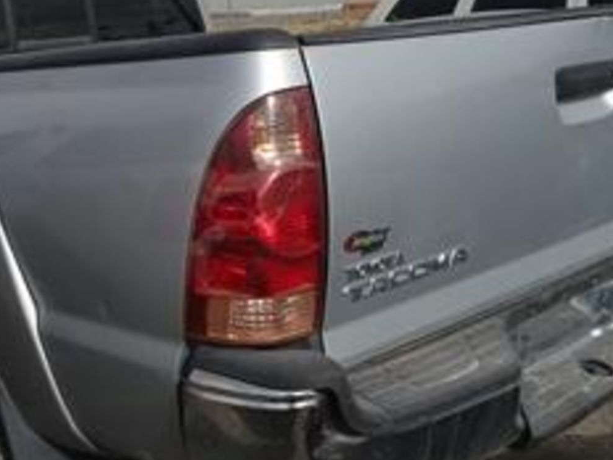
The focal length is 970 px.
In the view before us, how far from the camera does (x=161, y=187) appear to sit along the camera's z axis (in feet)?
6.19

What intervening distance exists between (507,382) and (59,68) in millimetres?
1189

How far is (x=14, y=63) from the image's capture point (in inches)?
89.0

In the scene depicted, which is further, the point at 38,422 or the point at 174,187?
the point at 38,422

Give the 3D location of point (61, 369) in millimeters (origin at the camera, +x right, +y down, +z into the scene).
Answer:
(-556, 318, 2175)

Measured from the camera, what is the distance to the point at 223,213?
1834mm

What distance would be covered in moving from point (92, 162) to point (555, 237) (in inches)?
47.0

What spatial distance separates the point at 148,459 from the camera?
2.10 meters

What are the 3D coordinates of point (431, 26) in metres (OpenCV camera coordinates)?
(0.26, -0.43, 2.10)

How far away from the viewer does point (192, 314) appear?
74.8 inches

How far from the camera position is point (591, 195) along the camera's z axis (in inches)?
103

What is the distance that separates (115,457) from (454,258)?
911 millimetres

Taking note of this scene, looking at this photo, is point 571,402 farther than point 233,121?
Yes

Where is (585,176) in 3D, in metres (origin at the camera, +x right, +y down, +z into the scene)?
(0.70, -0.14, 2.56)

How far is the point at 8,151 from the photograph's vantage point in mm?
2220

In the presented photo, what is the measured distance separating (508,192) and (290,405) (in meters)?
0.81

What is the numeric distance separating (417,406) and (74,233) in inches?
31.5

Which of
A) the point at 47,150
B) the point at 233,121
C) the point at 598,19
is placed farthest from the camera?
the point at 598,19

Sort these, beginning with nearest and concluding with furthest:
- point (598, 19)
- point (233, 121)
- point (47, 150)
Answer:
point (233, 121)
point (47, 150)
point (598, 19)

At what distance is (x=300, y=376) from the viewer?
6.03 feet

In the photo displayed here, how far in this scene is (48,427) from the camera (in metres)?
2.29

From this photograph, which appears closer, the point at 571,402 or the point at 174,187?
the point at 174,187

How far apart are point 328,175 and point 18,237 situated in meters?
0.79
